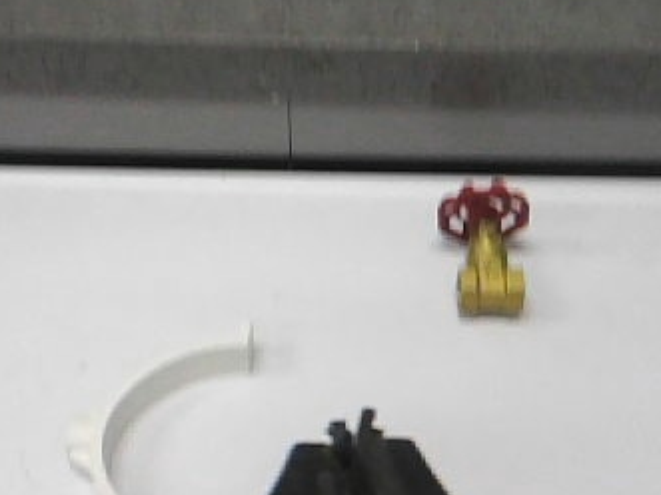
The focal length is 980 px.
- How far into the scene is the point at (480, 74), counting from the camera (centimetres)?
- Roughly 57.5 centimetres
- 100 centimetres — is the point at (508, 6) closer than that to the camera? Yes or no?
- Yes
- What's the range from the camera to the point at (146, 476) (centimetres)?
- Roughly 44.6 centimetres
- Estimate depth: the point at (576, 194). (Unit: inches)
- Roughly 23.8 inches
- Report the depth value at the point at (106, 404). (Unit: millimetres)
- Roughly 455 millimetres
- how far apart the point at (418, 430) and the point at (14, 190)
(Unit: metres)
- Roughly 0.307 metres
